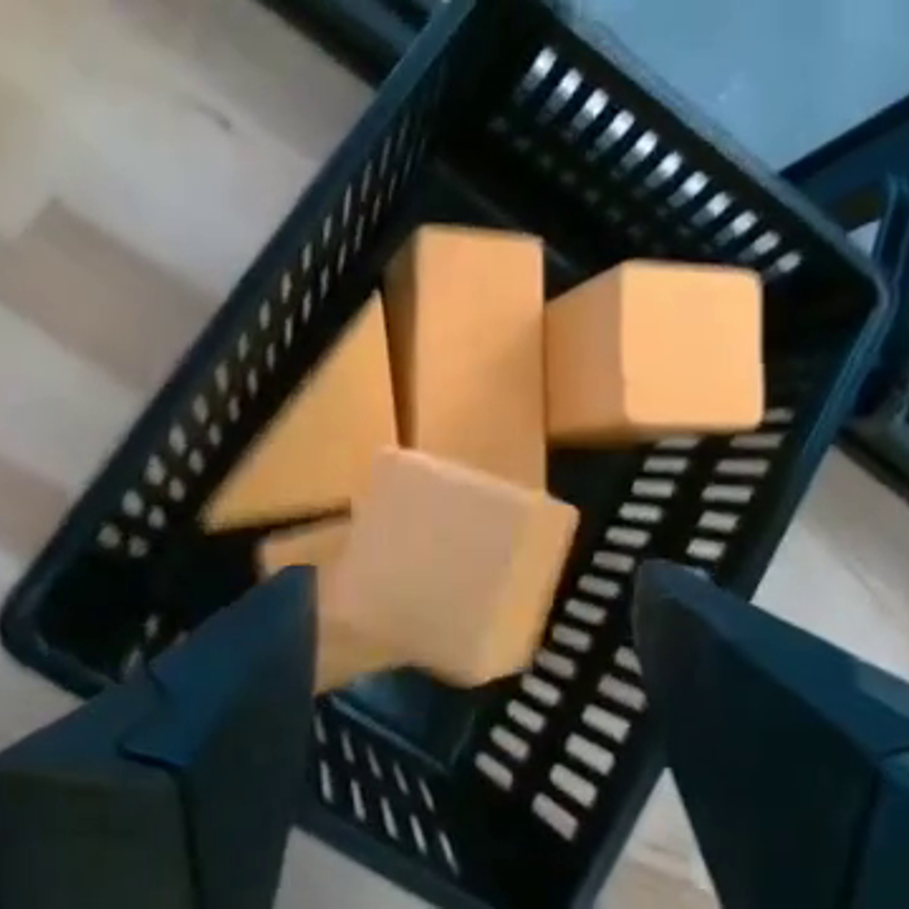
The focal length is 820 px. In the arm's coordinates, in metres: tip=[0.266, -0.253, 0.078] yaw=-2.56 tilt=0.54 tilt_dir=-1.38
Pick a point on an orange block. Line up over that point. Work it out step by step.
Orange block: pixel (443, 569)
Where the gripper would land: (437, 591)
Gap right in the picture ≈ 0.001 m
Gap up in the picture ≈ 0.003 m
Picture right, in the arm's axes = (cos(yaw), sin(yaw)) = (cos(-2.56), sin(-2.56)) = (-0.836, -0.549)
Picture up, in the arm's axes = (-sin(yaw), cos(yaw)) = (0.549, -0.836)
Move = gap right × picture right + gap up × picture up = 0.001 × (-0.836, -0.549) + 0.003 × (0.549, -0.836) = (0.001, -0.003) m
New position = tip + move = (0.266, -0.253) + (0.001, -0.003) = (0.267, -0.256) m
Length of the move = √(0.001² + (-0.003)²) = 0.003 m
Lined up before the move (within 0.02 m)? 0.003 < 0.02, so yes
